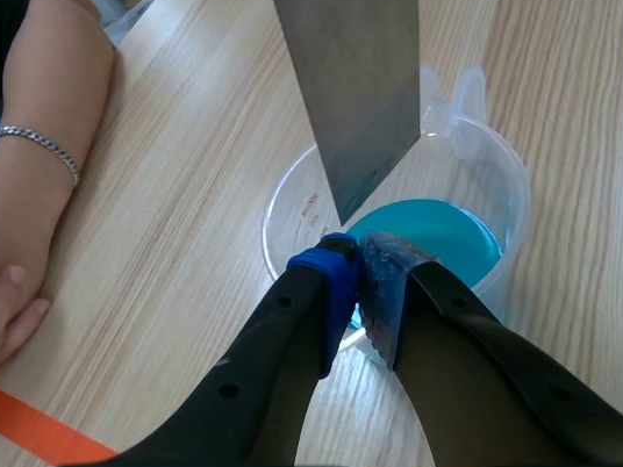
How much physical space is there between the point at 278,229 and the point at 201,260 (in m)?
0.124

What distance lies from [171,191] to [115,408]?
15.2 centimetres

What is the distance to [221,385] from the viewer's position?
0.067 m

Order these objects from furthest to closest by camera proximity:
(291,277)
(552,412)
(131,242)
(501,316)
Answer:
(131,242) > (501,316) > (291,277) > (552,412)

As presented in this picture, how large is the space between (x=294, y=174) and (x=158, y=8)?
42.9 cm

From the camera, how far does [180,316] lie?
0.892ft

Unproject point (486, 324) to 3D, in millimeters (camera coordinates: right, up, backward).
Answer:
(30, -16, -79)

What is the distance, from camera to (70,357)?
28.5 centimetres

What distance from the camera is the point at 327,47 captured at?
97 millimetres

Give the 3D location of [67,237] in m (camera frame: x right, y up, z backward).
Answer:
(-0.185, -0.003, -0.349)

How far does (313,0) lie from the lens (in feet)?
0.287

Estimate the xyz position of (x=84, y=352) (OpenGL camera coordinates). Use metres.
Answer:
(-0.140, -0.074, -0.284)

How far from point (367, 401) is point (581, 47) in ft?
0.812

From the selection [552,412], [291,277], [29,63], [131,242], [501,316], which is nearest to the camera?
[552,412]

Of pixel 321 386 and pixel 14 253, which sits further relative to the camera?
pixel 14 253

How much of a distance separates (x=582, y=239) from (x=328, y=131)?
0.532 feet

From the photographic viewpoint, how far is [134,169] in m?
0.366

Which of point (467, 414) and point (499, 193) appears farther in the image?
point (499, 193)

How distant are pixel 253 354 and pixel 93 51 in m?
0.463

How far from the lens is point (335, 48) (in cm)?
9.9

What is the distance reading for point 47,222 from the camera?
1.103 ft

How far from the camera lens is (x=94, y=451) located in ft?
0.801

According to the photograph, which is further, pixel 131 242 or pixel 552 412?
pixel 131 242
